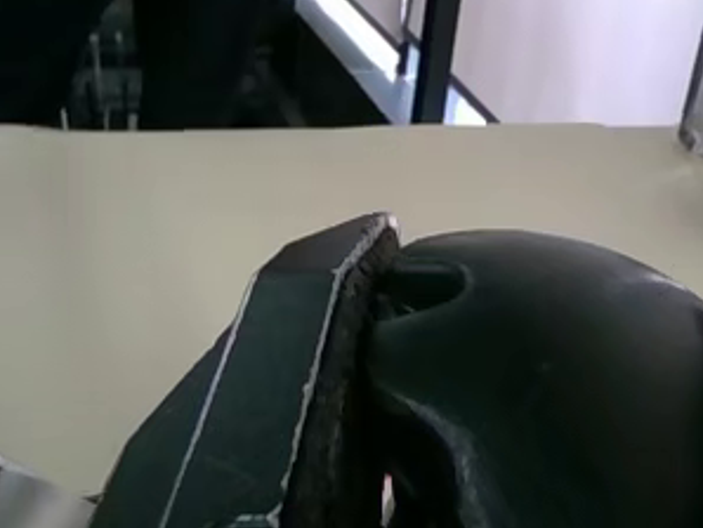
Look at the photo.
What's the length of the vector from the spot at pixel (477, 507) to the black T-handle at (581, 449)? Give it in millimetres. 9 millimetres
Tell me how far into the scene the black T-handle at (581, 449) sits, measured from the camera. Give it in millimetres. The black T-handle at (581, 449) sits about 69 millimetres away.
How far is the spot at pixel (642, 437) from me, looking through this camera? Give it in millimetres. Estimated at 71 millimetres.
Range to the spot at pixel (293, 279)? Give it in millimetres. Roughly 80 millimetres.
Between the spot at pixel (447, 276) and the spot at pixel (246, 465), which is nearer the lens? The spot at pixel (246, 465) is nearer the lens.
